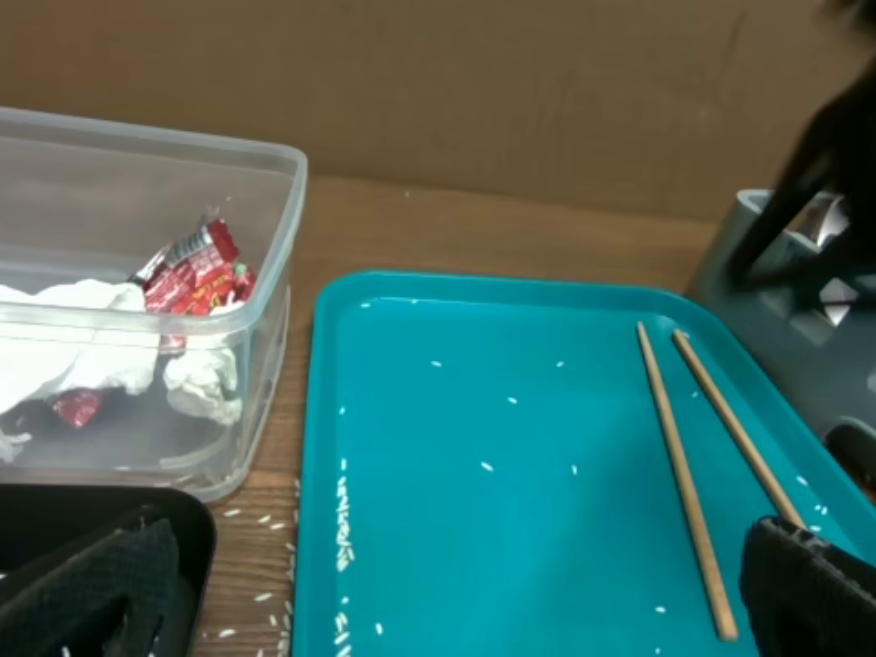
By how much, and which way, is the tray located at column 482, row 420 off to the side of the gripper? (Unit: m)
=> right by 0.012 m
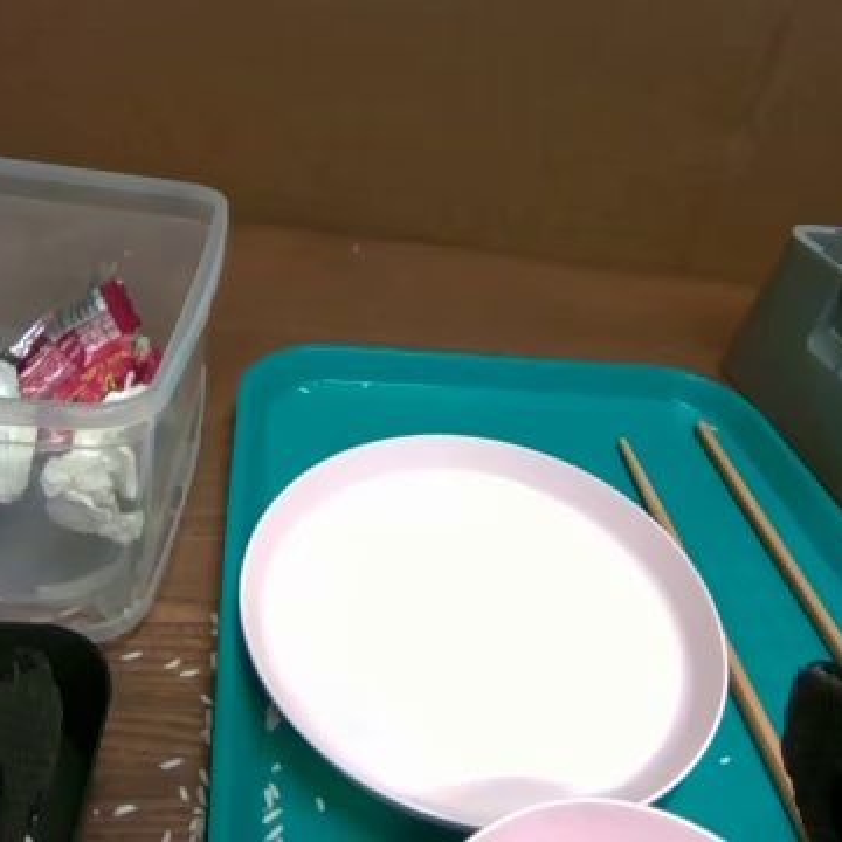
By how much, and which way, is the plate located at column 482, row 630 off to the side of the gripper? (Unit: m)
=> right by 0.023 m
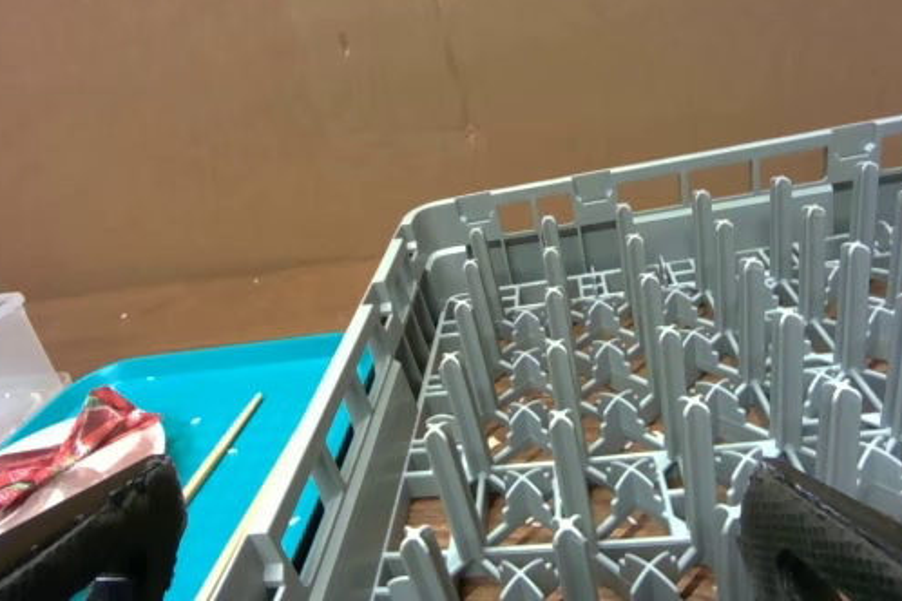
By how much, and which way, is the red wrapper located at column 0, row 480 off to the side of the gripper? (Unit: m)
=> left by 0.253 m
